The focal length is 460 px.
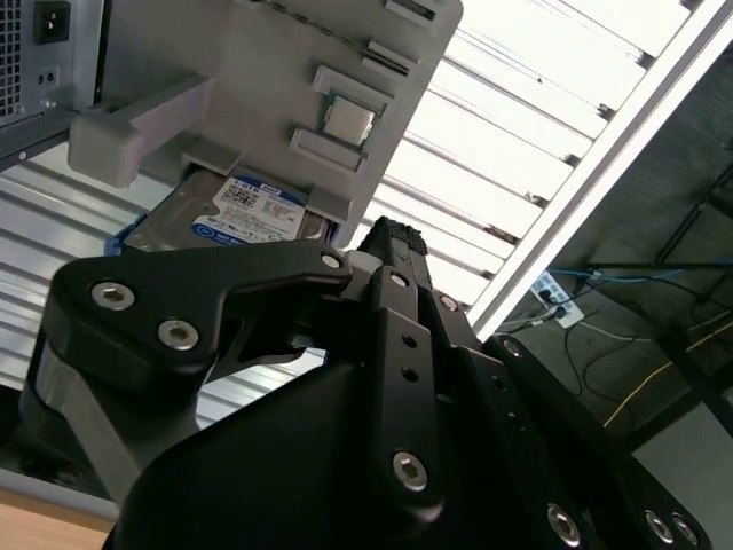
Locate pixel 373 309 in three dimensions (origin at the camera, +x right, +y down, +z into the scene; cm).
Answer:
(0.2, 0.8, 10.4)

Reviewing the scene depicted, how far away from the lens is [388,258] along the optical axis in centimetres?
14.0

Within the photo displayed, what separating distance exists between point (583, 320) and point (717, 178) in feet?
1.747

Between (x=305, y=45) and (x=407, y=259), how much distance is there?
0.763 feet

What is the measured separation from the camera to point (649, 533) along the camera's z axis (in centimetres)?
7.4

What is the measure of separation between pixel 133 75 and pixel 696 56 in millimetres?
401

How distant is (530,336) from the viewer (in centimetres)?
151.3

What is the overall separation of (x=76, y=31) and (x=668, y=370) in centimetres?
182.0

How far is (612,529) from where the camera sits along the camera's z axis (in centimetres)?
7.9

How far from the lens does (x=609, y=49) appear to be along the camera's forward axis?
31.3 centimetres

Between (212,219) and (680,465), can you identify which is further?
(680,465)

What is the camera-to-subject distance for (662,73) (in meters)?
0.319

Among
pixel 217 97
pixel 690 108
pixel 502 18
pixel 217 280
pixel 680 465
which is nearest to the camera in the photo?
pixel 217 280

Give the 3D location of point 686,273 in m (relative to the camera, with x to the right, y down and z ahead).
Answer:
(0.942, 0.001, 1.314)

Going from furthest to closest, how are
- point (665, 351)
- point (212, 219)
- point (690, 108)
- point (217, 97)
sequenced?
1. point (665, 351)
2. point (690, 108)
3. point (217, 97)
4. point (212, 219)

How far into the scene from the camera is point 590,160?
1.162ft

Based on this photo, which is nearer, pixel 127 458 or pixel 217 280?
pixel 127 458

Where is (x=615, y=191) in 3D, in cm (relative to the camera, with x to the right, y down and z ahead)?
(68.4, -22.0, 122.8)

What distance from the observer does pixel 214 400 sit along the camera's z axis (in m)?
0.514

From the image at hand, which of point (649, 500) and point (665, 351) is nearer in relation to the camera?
point (649, 500)

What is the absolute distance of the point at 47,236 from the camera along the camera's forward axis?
41.4 cm

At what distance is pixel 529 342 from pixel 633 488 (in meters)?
1.545
